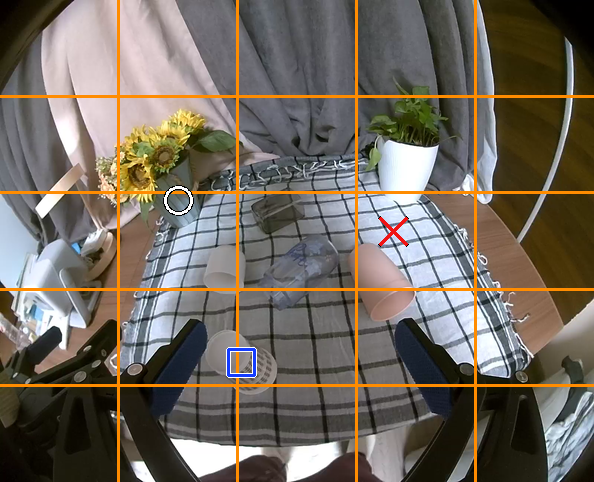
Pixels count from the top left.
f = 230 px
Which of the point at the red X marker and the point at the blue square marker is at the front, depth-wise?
point at the blue square marker
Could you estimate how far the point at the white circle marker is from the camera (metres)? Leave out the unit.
0.471
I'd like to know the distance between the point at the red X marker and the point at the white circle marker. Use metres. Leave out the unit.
0.481
